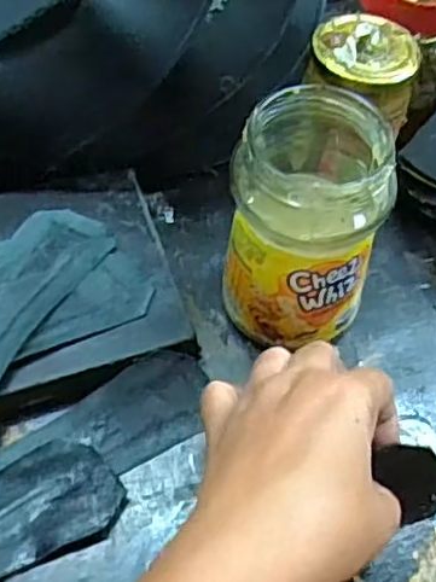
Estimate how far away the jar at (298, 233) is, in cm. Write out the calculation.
Edges: (320, 84), (302, 346)
Actual size ~ 13.5 cm
Size in pixels = sqrt((320 - 302)**2 + (346 - 84)**2) = 263 px
Focal length ~ 730 px
Depth = focal length * actual size / size in pixels = 730 * 13.5 / 263 = 37.5 cm
